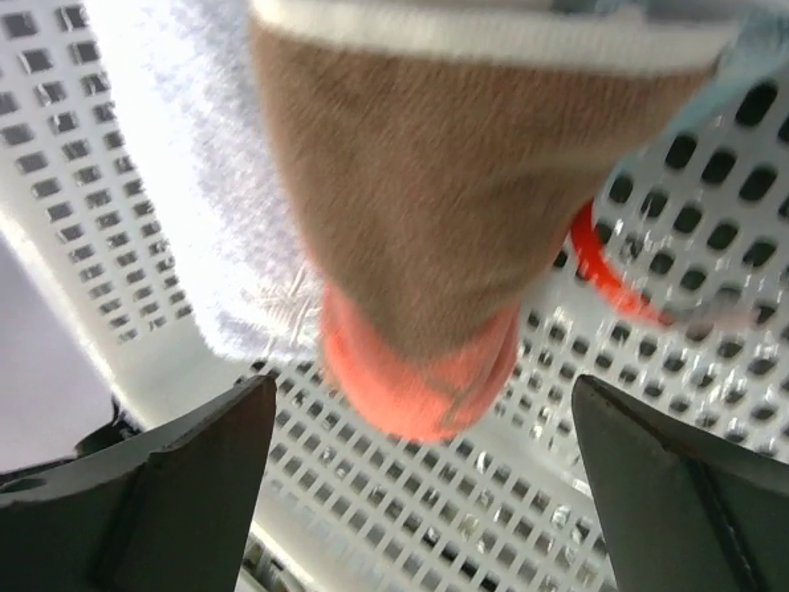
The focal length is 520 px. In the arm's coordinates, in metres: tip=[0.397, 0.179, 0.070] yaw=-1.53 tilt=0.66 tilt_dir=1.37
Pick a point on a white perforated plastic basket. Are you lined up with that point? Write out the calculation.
White perforated plastic basket: at (472, 531)
Going straight down, the gripper lands at: (423, 382)
Offset right in the image ≈ 0.009 m
Offset up in the image ≈ -0.113 m
Image right, in the arm's axes = (cos(yaw), sin(yaw)) = (cos(-1.53), sin(-1.53)) = (0.041, -0.999)
Image up, in the arm's axes = (-sin(yaw), cos(yaw)) = (0.999, 0.041)
Move = offset right × image right + offset up × image up = 0.009 × (0.041, -0.999) + (-0.113) × (0.999, 0.041) = (-0.113, -0.014) m
Target = tip + move = (0.397, 0.179) + (-0.113, -0.014) = (0.284, 0.165) m
Distance to move = √((-0.113)² + (-0.014)²) = 0.114 m
Lined up (within 0.02 m)? 0.114 ≥ 0.02, so no
